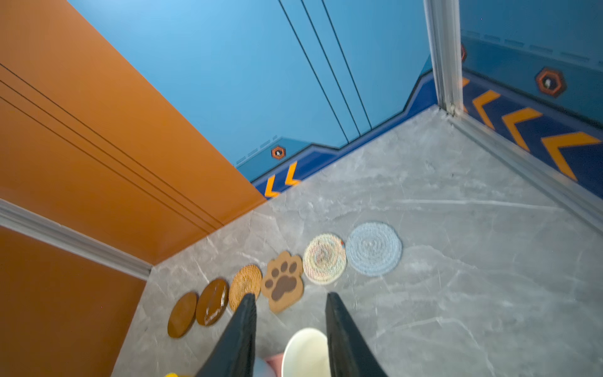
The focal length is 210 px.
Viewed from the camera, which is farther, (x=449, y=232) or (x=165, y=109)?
(x=165, y=109)

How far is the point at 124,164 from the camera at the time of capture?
59.1 centimetres

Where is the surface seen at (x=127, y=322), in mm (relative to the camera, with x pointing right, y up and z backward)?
(-606, -475, -767)

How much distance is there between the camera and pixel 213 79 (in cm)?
48.4

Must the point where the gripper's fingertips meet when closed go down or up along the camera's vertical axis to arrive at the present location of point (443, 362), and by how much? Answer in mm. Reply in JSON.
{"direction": "down", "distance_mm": 174}

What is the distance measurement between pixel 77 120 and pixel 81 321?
592mm

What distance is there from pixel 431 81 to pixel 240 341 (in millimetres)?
667

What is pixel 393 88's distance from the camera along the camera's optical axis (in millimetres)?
543

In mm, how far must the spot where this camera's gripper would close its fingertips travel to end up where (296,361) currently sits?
275

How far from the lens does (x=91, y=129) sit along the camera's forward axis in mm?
521

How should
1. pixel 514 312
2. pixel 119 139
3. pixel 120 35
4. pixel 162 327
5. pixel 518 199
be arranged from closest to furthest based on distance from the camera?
pixel 514 312 → pixel 518 199 → pixel 120 35 → pixel 119 139 → pixel 162 327

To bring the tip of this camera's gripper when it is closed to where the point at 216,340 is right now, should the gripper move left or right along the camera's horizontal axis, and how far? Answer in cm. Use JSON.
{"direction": "left", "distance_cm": 17.9}

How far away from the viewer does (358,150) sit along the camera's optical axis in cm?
60.4

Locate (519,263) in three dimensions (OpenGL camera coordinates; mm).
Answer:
(317, -106, -297)

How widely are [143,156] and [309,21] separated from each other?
0.530 meters

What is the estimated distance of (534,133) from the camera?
15.09 inches

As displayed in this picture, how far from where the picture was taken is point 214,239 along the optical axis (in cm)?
73.5

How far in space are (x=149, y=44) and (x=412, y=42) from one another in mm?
567

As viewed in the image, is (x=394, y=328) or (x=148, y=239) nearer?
(x=394, y=328)

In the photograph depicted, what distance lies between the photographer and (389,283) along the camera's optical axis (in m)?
0.370

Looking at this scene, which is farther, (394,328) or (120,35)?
(120,35)

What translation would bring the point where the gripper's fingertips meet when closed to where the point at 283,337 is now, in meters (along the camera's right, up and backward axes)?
(-0.021, -0.235, -0.321)

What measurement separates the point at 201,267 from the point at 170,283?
14.6 cm

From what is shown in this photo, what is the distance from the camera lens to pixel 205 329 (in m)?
0.530

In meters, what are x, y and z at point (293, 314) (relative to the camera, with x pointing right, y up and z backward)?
(-0.002, -0.252, -0.430)

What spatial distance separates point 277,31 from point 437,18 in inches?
12.96

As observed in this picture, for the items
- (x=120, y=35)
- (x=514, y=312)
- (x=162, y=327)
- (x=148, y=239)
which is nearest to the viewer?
(x=514, y=312)
